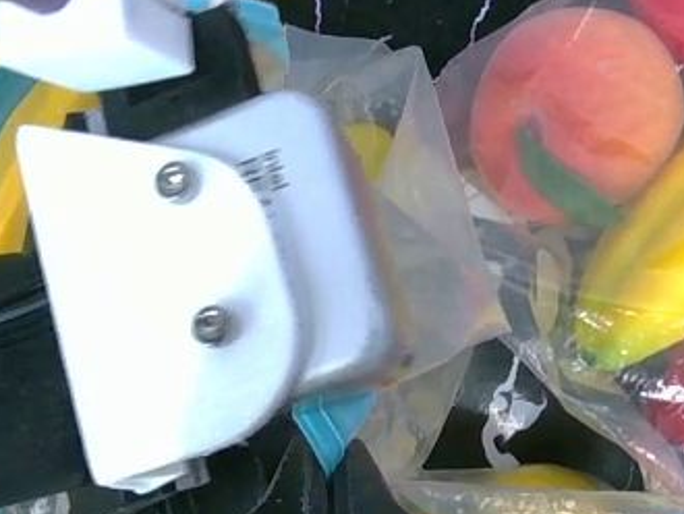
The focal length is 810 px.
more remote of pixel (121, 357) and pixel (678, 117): pixel (678, 117)
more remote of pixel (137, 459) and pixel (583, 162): pixel (583, 162)
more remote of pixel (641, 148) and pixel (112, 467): pixel (641, 148)
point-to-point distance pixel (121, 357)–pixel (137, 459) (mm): 14
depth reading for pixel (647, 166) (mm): 275
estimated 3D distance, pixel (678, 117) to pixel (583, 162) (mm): 35
